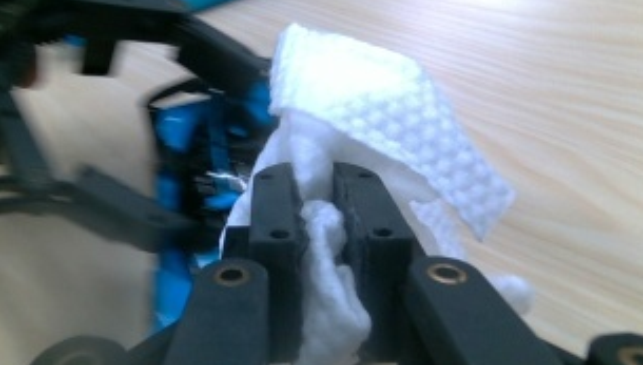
Give me the range from the camera to the point at (133, 260). Answer in cm. Roughly is fine. -> 19 centimeters
depth of the point at (22, 252)
Answer in cm. Roughly is fine. -> 20 centimeters
Determine the distance from the point at (355, 269) to the point at (22, 252). Answer in cm. Roughly is fine. -> 19 centimeters
Depth estimate for the point at (268, 133), please. Answer in cm. Roughly is fine. -> 18 centimeters
